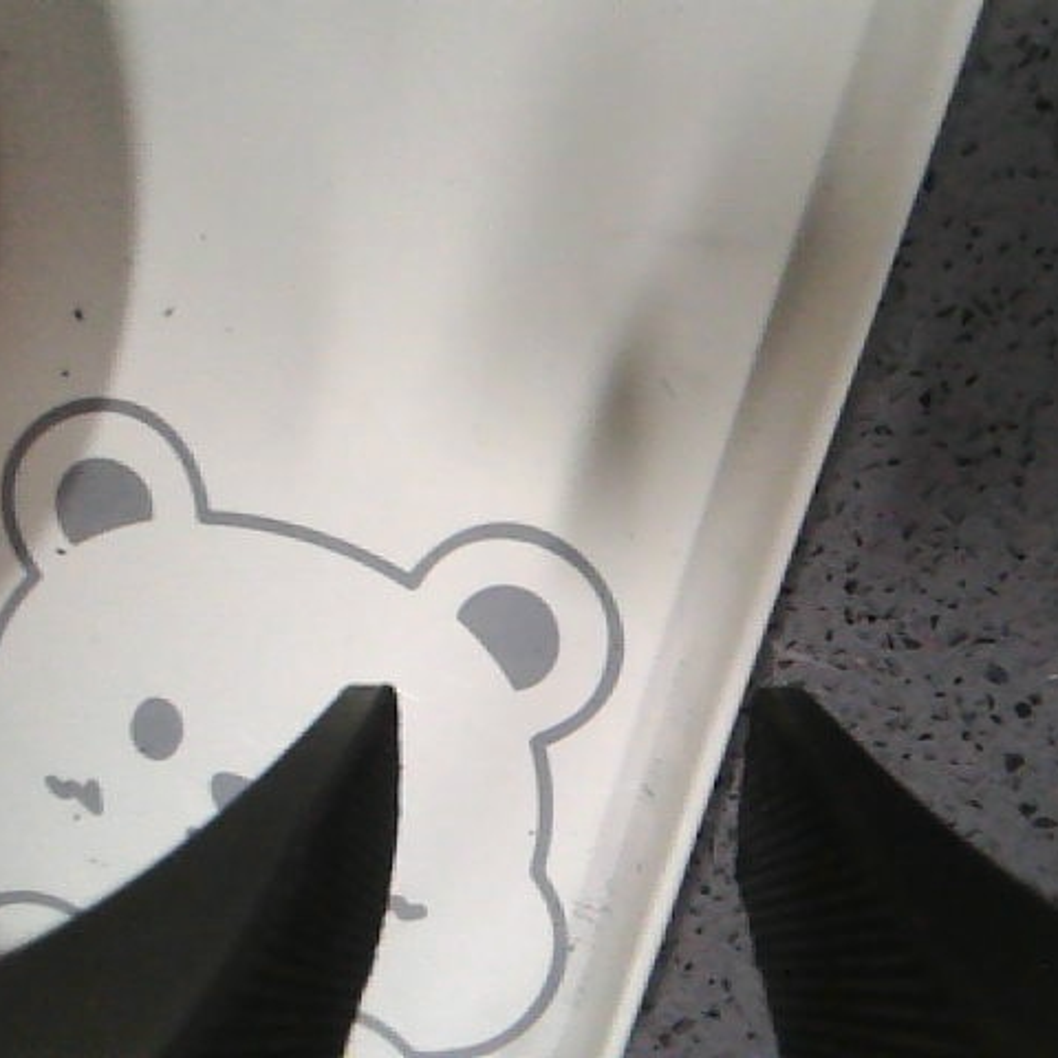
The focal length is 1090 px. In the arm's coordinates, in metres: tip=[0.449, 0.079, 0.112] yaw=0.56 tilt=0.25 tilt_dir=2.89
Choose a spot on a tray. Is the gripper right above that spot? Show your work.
Tray: pixel (424, 364)
Going straight down, the gripper lands at: (621, 626)
Offset right in the picture ≈ -0.032 m
Offset up in the picture ≈ 0.039 m
Picture right, in the arm's axes = (cos(yaw), sin(yaw)) = (cos(0.56), sin(0.56)) = (0.847, 0.531)
Picture up, in the arm's axes = (-sin(yaw), cos(yaw)) = (-0.531, 0.847)
Move = offset right × picture right + offset up × picture up = -0.032 × (0.847, 0.531) + 0.039 × (-0.531, 0.847) = (-0.048, 0.016) m
New position = tip + move = (0.449, 0.079) + (-0.048, 0.016) = (0.401, 0.095) m
Length of the move = √((-0.048)² + 0.016²) = 0.051 m
Lined up (within 0.02 m)? 0.051 ≥ 0.02, so no
